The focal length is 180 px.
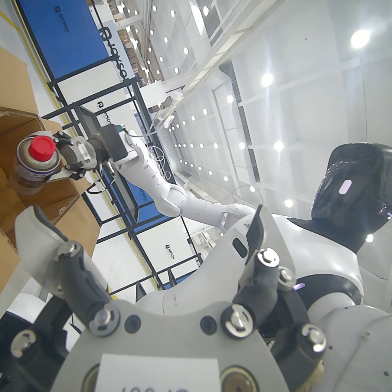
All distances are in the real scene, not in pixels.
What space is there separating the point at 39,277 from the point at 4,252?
0.645ft

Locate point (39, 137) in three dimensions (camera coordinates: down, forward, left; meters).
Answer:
(-0.096, 0.249, 0.251)

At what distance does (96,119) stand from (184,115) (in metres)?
6.548

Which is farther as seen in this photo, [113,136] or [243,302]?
[113,136]

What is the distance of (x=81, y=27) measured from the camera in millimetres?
2264

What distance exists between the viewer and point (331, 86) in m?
4.389

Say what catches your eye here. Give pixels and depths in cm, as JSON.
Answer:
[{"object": "spray can", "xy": [31, 167], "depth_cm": 25.1}]

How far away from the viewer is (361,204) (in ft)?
1.425

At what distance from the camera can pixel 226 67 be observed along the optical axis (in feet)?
18.809

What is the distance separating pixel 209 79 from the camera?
6.148 meters

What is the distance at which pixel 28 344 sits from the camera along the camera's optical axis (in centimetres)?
5.1

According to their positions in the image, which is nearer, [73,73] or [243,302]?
[243,302]

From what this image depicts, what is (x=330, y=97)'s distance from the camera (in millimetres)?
4486

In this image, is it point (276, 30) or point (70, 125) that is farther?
point (276, 30)

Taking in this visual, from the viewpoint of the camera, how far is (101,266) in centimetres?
189.8

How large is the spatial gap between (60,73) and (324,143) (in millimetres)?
5934

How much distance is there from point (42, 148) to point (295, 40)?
6106 millimetres

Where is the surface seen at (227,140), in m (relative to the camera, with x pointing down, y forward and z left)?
(-1.992, 6.548, -1.123)
